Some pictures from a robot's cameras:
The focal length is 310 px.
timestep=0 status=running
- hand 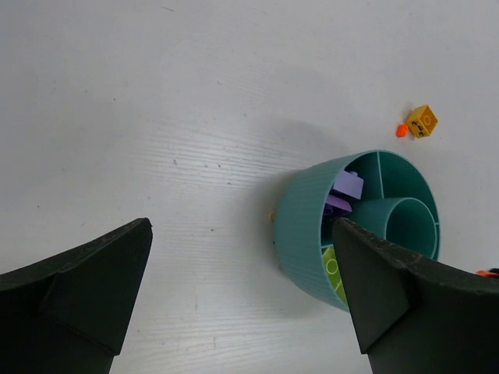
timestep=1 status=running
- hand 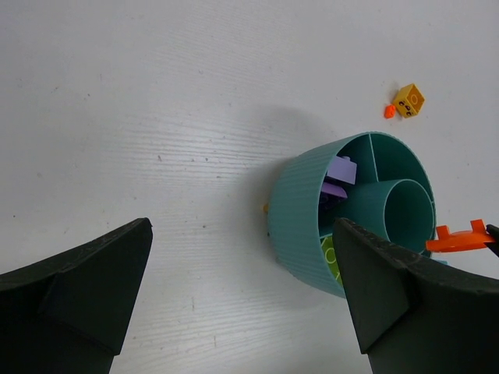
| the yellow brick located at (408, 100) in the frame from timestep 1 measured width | 40 millimetres. |
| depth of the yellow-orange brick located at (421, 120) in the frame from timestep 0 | 415 millimetres. |
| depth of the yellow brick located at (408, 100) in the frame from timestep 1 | 409 millimetres. |
